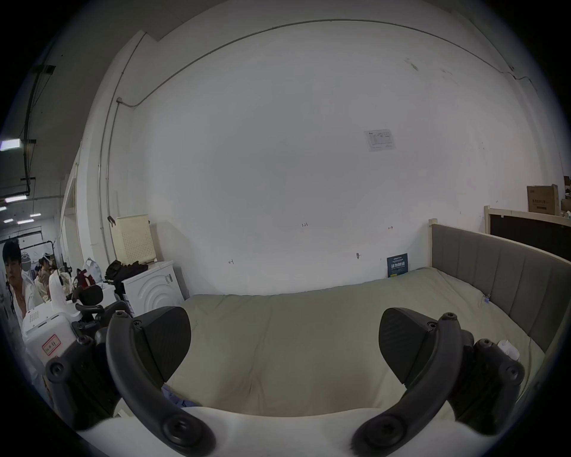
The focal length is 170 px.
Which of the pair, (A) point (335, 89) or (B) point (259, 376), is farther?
(A) point (335, 89)

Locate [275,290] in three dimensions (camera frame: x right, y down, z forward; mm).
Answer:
(-82, 484, 1264)

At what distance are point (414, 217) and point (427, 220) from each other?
132 millimetres

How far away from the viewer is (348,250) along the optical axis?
3.709 feet

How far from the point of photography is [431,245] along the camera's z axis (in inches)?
36.42

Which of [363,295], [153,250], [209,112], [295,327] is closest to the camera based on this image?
[295,327]

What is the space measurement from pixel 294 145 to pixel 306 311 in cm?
109.2

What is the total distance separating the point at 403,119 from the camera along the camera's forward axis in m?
0.924

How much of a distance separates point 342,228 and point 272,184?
580 millimetres

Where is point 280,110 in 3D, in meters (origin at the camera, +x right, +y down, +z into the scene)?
(-0.039, -0.907, 1.099)

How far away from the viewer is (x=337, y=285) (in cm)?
116.8

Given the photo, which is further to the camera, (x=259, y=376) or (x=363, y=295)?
(x=363, y=295)

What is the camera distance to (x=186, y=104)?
1243 mm

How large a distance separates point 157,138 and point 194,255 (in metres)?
1.387

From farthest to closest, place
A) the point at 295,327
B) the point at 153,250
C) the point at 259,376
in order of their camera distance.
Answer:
the point at 153,250
the point at 295,327
the point at 259,376

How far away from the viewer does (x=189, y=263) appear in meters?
1.415

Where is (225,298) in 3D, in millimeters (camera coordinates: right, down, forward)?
(-477, 553, 1216)

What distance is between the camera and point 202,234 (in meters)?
1.343

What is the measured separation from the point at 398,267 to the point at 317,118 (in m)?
1.261

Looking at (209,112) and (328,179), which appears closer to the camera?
(328,179)

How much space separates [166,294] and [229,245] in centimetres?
74.2

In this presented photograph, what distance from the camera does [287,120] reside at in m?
1.101

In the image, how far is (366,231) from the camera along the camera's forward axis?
1094 millimetres
